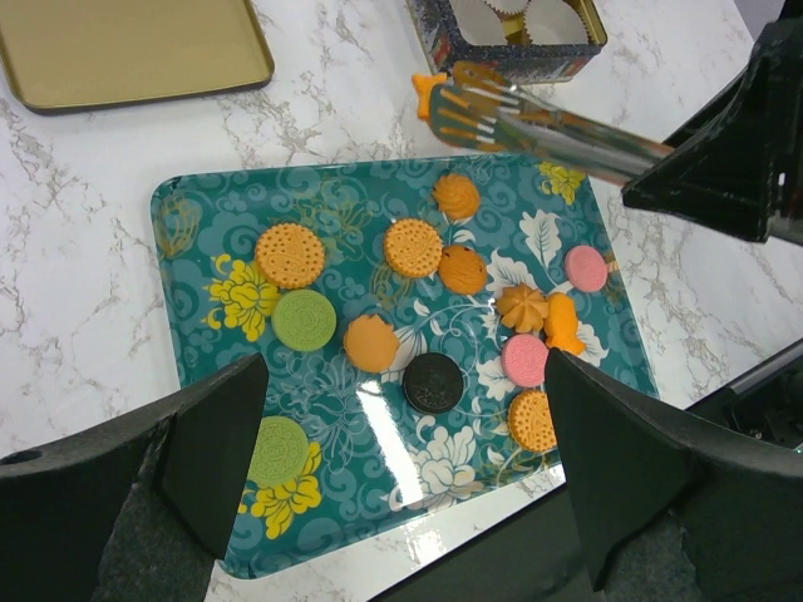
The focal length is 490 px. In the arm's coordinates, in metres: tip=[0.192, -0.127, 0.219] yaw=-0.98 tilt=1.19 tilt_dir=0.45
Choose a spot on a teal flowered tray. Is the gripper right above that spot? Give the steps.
Teal flowered tray: pixel (385, 463)
Spot straight below the gripper: (305, 410)
Offset right in the image ≈ 0.060 m
Offset up in the image ≈ -0.035 m
Image right, in the arm's axes = (cos(yaw), sin(yaw)) = (cos(-0.98), sin(-0.98)) = (0.557, -0.830)
Image up, in the arm's axes = (-sin(yaw), cos(yaw)) = (0.830, 0.557)
Move = offset right × image right + offset up × image up = 0.060 × (0.557, -0.830) + (-0.035) × (0.830, 0.557) = (0.004, -0.069) m
Target = tip + move = (0.192, -0.127) + (0.004, -0.069) = (0.196, -0.196) m
Length of the move = √(0.004² + (-0.069)²) = 0.069 m
Lined up (within 0.02 m)? 0.069 ≥ 0.02, so no
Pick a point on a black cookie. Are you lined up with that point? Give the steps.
Black cookie: pixel (433, 376)
Spot straight below the gripper: (305, 410)
Offset right in the image ≈ 0.090 m
Offset up in the image ≈ 0.025 m
Image right, in the arm's axes = (cos(yaw), sin(yaw)) = (cos(-0.98), sin(-0.98)) = (0.557, -0.830)
Image up, in the arm's axes = (-sin(yaw), cos(yaw)) = (0.830, 0.557)
Move = offset right × image right + offset up × image up = 0.090 × (0.557, -0.830) + 0.025 × (0.830, 0.557) = (0.071, -0.061) m
Target = tip + move = (0.192, -0.127) + (0.071, -0.061) = (0.263, -0.188) m
Length of the move = √(0.071² + (-0.061)²) = 0.094 m
Lined up (within 0.02 m)? 0.094 ≥ 0.02, so no
